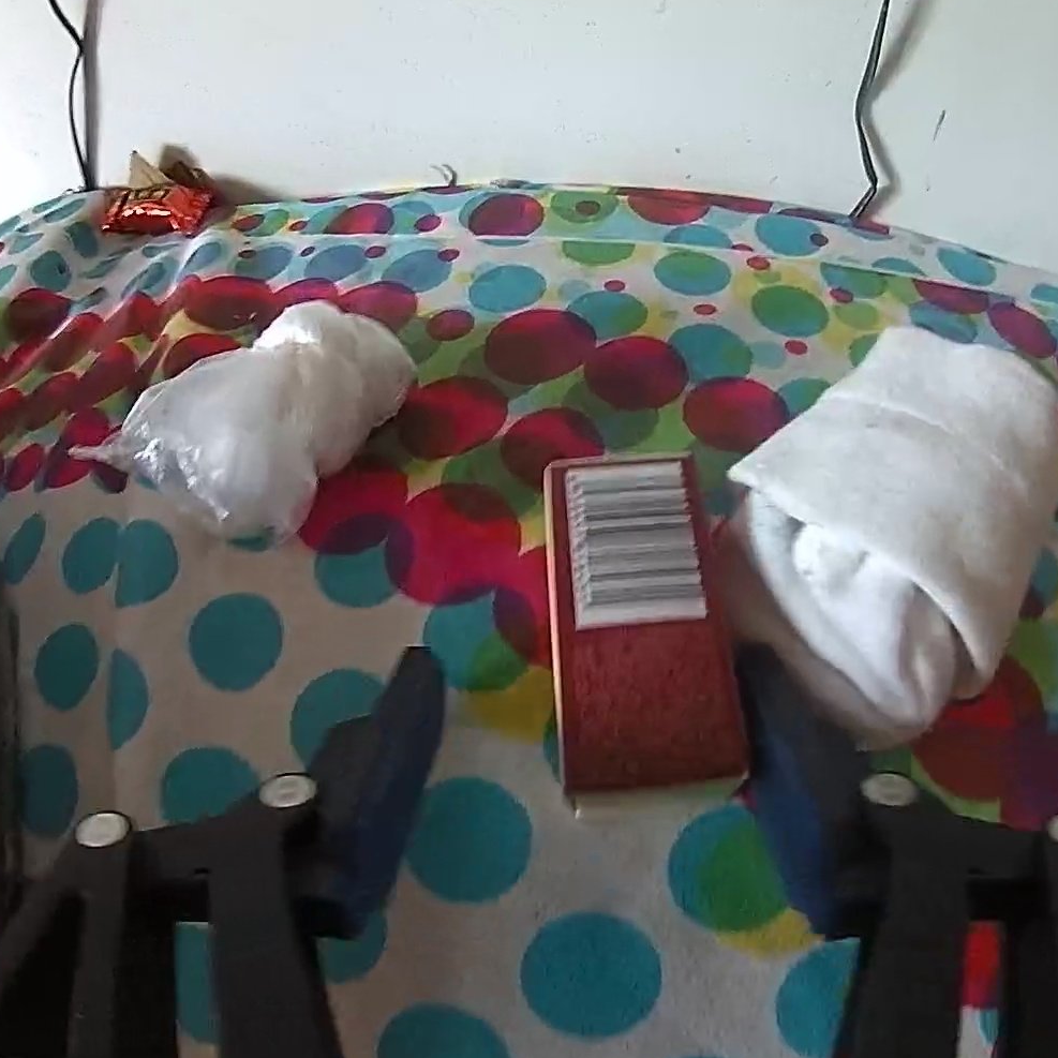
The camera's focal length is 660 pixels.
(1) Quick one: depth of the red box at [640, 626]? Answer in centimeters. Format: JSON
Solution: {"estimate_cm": 10.4}
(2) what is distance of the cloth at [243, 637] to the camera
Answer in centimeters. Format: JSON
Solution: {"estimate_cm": 13.5}
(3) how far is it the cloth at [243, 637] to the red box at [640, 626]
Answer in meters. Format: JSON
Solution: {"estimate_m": 0.093}
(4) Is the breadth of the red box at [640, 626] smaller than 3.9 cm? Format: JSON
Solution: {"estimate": true}
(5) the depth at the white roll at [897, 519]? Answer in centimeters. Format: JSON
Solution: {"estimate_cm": 9.6}
